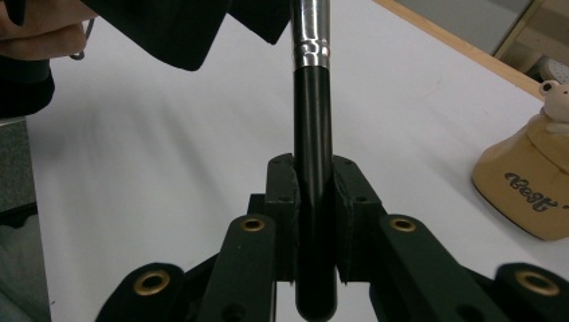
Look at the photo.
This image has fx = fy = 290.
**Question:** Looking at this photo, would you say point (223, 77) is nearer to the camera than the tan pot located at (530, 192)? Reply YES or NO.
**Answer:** NO

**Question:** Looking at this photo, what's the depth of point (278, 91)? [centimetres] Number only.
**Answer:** 30.3

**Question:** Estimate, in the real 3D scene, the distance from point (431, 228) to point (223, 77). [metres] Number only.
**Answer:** 0.241

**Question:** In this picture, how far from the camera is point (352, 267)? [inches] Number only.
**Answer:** 2.7

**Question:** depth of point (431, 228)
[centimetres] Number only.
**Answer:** 21.6

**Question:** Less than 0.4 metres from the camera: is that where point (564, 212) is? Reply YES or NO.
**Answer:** YES

